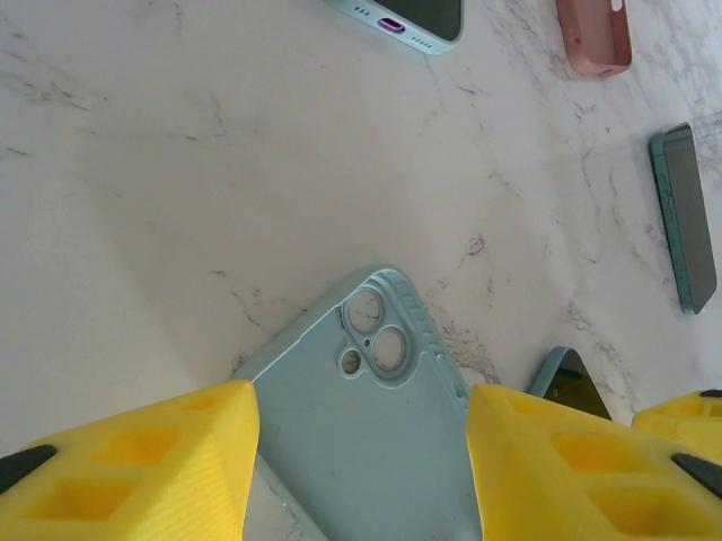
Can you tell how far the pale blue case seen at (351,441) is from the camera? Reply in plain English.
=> Roughly 144 mm.
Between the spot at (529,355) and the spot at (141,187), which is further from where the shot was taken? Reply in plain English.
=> the spot at (529,355)
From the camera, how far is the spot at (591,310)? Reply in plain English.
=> 255 mm.
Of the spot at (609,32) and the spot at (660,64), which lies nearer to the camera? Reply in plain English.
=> That's the spot at (609,32).
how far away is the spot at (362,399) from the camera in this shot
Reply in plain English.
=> Its depth is about 148 mm.
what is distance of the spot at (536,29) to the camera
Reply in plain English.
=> Its depth is about 242 mm.
